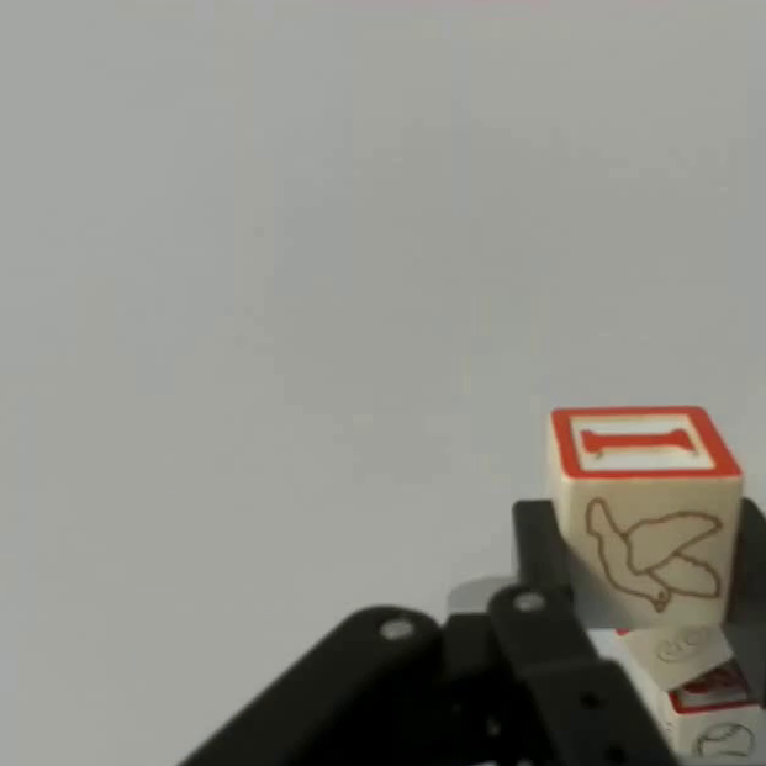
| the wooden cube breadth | 0.029 metres. |
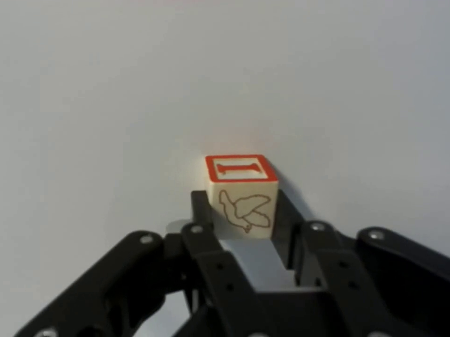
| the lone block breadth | 0.030 metres. |
